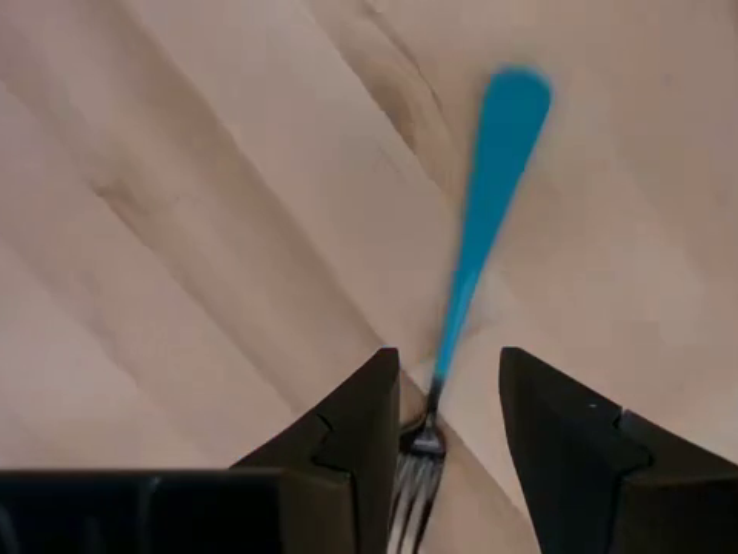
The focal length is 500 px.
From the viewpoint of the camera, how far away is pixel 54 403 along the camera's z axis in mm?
214

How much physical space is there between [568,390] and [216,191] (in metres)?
0.126

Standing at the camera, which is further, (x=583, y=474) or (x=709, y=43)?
(x=709, y=43)

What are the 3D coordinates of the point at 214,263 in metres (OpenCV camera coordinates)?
(-0.052, -0.004, 0.173)

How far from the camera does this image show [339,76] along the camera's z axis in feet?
0.468

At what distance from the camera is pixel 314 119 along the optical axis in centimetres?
14.9

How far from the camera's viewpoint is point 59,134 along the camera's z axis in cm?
16.9

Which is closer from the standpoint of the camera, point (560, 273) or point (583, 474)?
point (583, 474)

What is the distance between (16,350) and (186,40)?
0.142 m

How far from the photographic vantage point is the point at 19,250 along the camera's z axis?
0.621 ft

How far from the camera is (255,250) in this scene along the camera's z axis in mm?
168

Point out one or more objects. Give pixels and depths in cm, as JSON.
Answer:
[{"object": "blue-handled fork", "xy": [471, 225], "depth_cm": 14.9}]

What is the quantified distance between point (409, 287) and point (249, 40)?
86mm

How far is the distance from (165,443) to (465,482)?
0.397ft

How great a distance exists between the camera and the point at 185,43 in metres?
0.150

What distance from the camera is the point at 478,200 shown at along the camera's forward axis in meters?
0.146

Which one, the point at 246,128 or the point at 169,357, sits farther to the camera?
the point at 169,357

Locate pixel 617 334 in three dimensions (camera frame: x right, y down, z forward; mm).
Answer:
(78, 18, 150)
